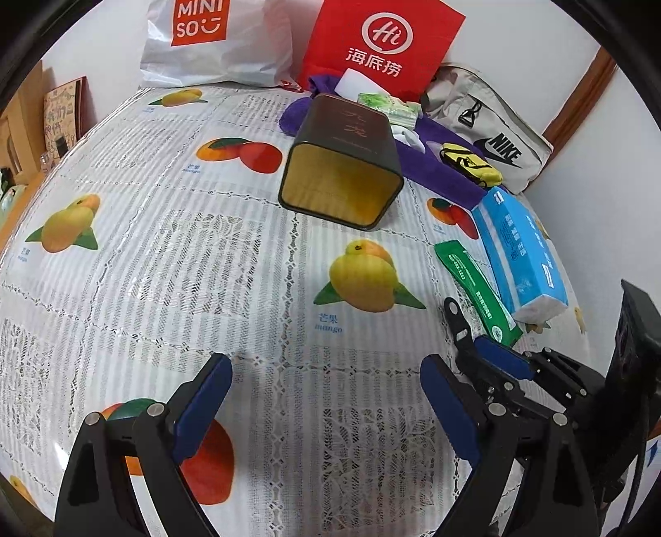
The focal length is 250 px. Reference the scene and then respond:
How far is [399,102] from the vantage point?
0.843 ft

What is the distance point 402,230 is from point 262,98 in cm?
27.5

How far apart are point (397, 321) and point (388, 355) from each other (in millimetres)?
26

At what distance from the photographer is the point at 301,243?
177mm

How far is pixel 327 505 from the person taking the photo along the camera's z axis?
9.9 centimetres

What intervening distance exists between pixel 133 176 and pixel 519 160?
0.652 m

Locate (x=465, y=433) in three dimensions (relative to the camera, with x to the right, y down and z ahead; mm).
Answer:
(47, 49, 65)

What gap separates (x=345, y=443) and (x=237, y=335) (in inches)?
3.32

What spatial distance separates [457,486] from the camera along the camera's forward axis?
120 mm

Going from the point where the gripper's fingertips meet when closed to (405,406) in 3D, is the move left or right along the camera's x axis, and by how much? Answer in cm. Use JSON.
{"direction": "right", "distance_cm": 5.0}

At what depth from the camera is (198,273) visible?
0.461 feet

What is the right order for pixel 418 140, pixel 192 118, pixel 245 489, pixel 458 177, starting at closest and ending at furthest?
pixel 245 489 → pixel 192 118 → pixel 458 177 → pixel 418 140

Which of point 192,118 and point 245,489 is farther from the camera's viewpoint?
point 192,118

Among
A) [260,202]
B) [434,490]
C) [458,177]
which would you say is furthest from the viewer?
[458,177]

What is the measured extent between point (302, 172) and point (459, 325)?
16.4 centimetres

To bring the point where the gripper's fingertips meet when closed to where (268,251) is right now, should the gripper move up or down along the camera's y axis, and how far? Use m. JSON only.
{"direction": "up", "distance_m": 0.059}

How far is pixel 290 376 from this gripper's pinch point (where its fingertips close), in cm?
2.3

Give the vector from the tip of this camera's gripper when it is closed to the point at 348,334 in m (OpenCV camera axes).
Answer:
(0.013, -0.006, 0.022)

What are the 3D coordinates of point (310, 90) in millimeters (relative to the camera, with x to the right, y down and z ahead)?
(-26, -334, 336)

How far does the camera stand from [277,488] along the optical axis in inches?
3.85

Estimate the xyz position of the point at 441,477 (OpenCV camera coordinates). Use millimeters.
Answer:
(77, 128, 121)

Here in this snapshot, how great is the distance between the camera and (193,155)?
0.617 feet

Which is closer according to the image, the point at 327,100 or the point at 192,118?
the point at 327,100

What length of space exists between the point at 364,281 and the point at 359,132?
11.2 centimetres

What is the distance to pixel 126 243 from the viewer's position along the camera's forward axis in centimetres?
13.1

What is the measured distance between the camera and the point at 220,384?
0.317ft

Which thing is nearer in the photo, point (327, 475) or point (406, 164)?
point (327, 475)
